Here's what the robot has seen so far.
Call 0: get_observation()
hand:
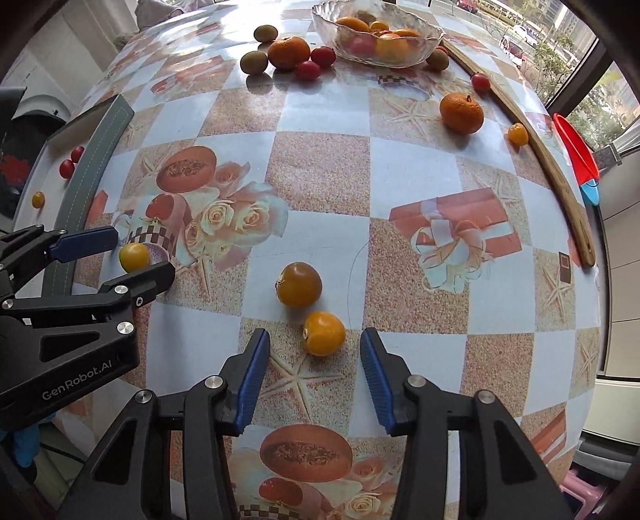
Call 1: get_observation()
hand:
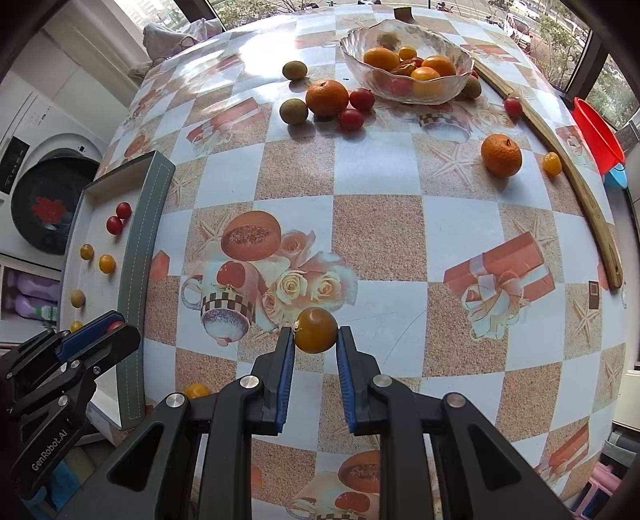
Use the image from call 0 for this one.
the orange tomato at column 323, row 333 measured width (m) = 0.021
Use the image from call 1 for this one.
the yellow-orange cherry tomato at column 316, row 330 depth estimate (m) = 0.110
